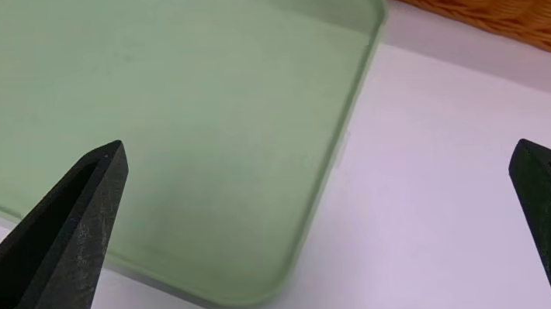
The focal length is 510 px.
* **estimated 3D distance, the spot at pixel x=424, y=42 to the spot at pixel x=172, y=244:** 23.4 cm.
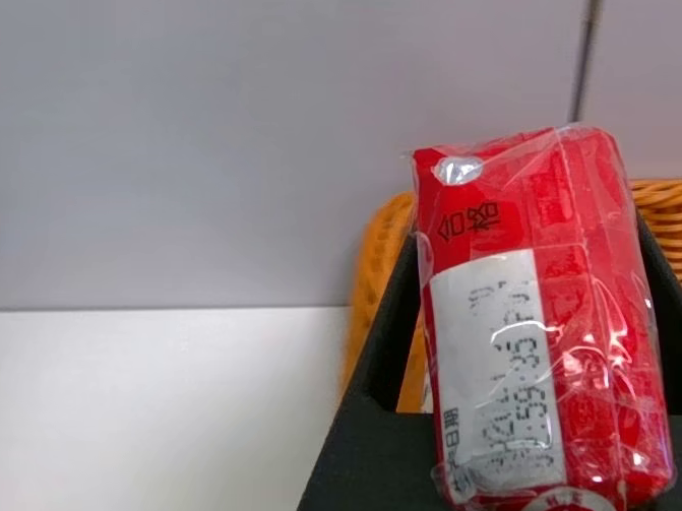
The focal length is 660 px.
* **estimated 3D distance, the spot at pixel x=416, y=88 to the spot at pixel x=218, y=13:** 7.4 cm.
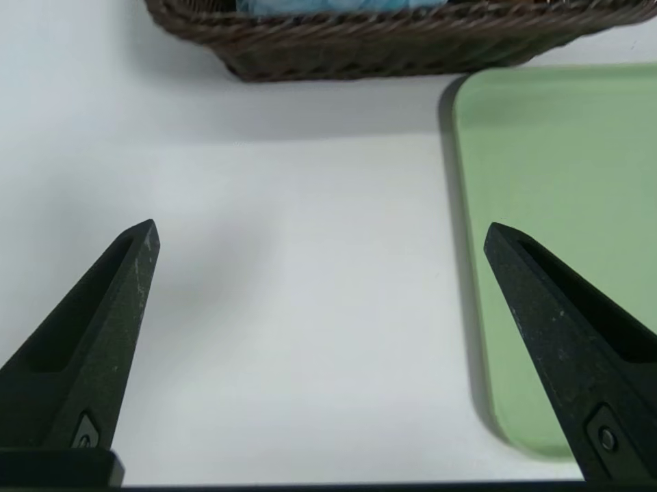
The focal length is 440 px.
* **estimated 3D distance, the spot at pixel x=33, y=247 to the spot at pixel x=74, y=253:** 3.1 cm.
